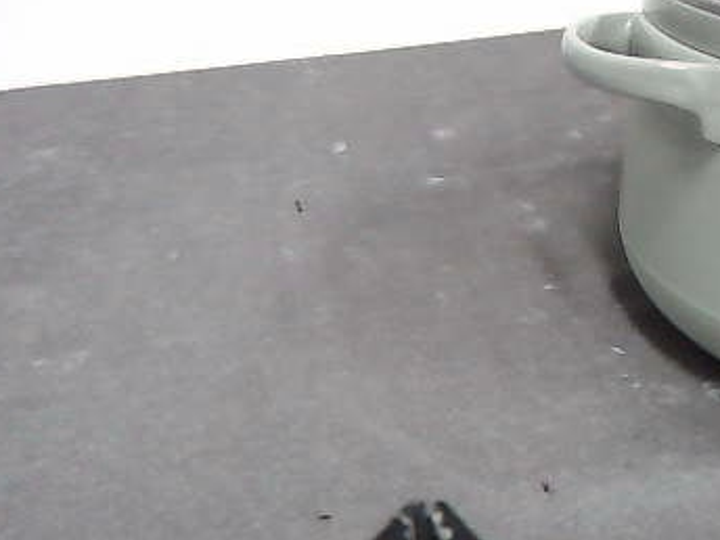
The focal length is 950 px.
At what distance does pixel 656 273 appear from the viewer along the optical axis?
347 millimetres

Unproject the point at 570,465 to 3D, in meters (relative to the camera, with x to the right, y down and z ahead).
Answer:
(0.072, 0.067, 0.317)

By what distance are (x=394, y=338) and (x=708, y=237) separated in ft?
0.455

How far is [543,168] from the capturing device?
53.5 cm

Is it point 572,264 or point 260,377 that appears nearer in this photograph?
point 260,377

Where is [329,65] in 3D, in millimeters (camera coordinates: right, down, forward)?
(-22, -155, 741)

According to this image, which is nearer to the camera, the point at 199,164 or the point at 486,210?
the point at 486,210

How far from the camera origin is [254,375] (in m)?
0.385

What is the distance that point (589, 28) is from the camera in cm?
34.5

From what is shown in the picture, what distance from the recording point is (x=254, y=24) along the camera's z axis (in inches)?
30.35

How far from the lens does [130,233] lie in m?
0.513

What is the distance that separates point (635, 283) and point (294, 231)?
178 millimetres

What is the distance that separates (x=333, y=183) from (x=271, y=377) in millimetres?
191

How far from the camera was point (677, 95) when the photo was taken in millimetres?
295

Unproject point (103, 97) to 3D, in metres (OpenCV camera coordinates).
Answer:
(-0.187, -0.126, 0.726)

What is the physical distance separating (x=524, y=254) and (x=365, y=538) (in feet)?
0.641

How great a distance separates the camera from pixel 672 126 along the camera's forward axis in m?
0.313

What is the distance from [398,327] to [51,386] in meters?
0.144

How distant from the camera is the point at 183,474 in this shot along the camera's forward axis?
334mm

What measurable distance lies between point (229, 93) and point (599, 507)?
0.490 meters

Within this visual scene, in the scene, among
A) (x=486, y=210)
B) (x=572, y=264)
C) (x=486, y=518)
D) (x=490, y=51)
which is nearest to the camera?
(x=486, y=518)

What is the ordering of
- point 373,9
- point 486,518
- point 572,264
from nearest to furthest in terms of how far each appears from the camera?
1. point 486,518
2. point 572,264
3. point 373,9

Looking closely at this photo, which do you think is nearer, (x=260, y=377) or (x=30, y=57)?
(x=260, y=377)
